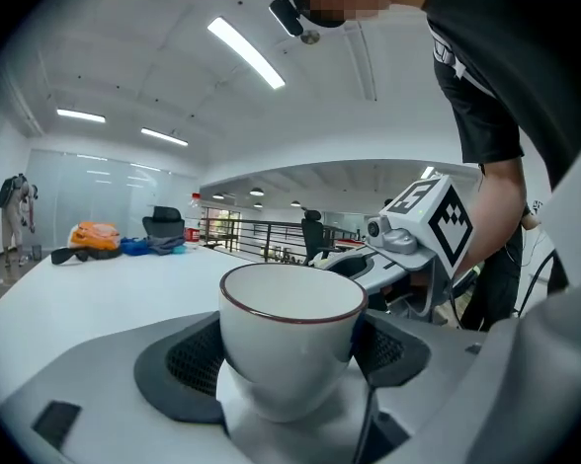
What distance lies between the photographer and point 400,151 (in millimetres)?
1945

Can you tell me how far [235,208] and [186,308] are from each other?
537.2 centimetres

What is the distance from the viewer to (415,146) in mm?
1818

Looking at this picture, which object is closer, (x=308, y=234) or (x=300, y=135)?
(x=308, y=234)

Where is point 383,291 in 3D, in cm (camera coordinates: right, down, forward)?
(7.8, 5.0, 10.7)

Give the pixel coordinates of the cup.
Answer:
(291,327)

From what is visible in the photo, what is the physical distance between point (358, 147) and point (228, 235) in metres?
4.080

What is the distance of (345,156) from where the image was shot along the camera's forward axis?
2393 millimetres

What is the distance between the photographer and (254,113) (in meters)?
3.101

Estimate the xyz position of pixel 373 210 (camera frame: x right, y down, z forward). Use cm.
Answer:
(322.9, -85.9, 539.6)

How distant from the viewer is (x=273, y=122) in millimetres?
3118

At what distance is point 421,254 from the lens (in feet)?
0.333

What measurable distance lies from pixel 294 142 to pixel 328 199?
9.925ft

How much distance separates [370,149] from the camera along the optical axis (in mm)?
2182

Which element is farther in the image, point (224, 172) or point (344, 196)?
point (344, 196)

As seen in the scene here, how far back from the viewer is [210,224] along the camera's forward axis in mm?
4677

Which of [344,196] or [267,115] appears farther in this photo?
[344,196]

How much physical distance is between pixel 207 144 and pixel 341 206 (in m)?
5.179
